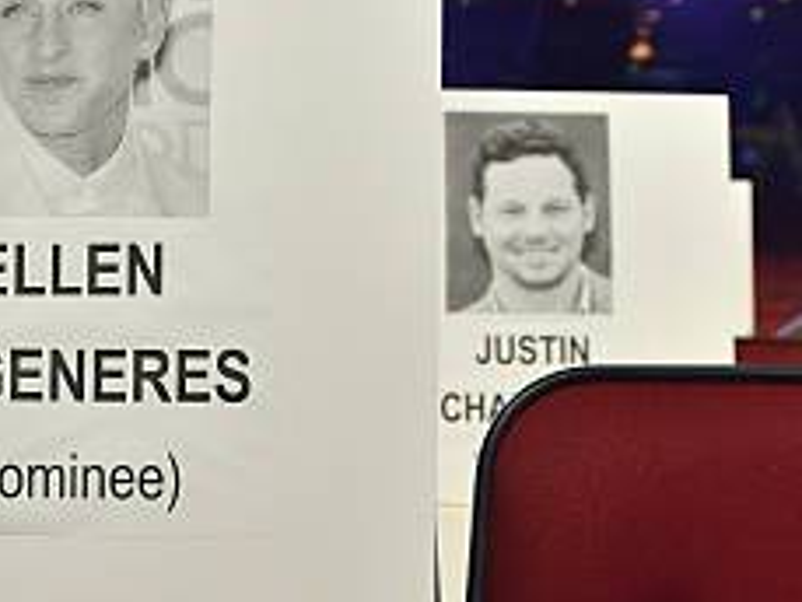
Prompt: How far back from the lens is the smaller white placard at pixel <579, 246>?
Response: 315 cm

Prompt: How far back from the lens is the white paper placard at pixel <54, 358>?
Response: 177 cm

Prompt: Find the distance between the black and white portrait photo at pixel <68, 26> and the camera.
Response: 174 cm

Prompt: What depth would a depth sensor at the camera report for pixel <393, 19>?
Response: 174 cm

Prompt: What distance is there between the white paper placard at pixel <54, 358> and the black and white portrait photo at pixel <68, 26>?
Response: 23 cm

Prompt: How far away from the viewer does pixel <5, 183> sit?
Response: 175 cm

Prompt: How far is it from the smaller white placard at pixel <579, 246> over to pixel <393, 19>?
Response: 147 cm

Prompt: Please report the distance between the lens and pixel <302, 589>.
Response: 177 cm

